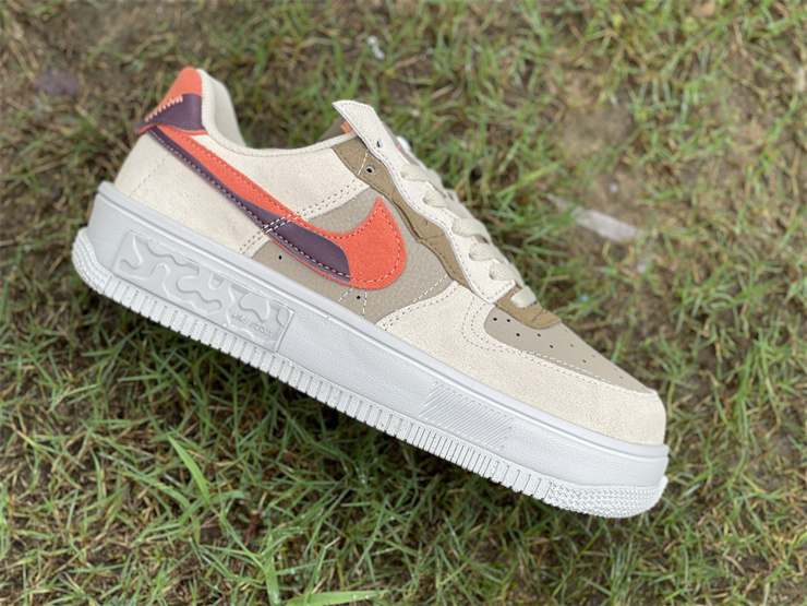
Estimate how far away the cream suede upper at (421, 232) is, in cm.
66.0
